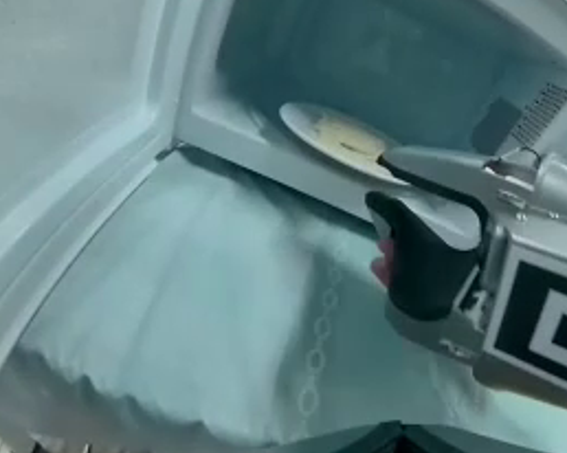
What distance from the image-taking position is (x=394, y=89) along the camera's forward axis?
44.1 centimetres

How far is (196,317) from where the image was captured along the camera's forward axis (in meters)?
0.198

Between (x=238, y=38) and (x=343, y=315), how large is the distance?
0.268 m

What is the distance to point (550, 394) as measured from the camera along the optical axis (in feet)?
0.302

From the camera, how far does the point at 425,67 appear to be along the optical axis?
0.412 meters

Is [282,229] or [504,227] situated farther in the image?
[282,229]

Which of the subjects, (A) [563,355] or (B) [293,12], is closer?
(A) [563,355]

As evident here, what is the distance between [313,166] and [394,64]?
261 mm

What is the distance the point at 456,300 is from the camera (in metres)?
0.154

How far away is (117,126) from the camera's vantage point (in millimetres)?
234

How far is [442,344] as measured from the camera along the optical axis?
153mm

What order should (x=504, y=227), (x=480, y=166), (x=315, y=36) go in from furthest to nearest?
(x=315, y=36), (x=480, y=166), (x=504, y=227)

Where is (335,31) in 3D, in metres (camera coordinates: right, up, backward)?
(0.058, 0.274, -0.439)

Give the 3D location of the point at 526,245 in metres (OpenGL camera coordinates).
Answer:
(0.087, -0.005, -0.098)

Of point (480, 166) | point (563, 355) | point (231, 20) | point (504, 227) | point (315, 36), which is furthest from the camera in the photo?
point (315, 36)

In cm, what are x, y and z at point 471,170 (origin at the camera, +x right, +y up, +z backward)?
(10.4, 3.5, -16.7)

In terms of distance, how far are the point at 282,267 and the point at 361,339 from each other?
76mm

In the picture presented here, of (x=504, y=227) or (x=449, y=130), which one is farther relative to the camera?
(x=449, y=130)

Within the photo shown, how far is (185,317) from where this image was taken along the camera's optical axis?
19.8cm

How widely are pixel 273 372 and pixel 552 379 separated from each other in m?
0.143

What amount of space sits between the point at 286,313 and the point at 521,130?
0.261m

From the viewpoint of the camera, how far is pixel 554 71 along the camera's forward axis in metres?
0.216

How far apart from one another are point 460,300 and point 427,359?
7.9 cm
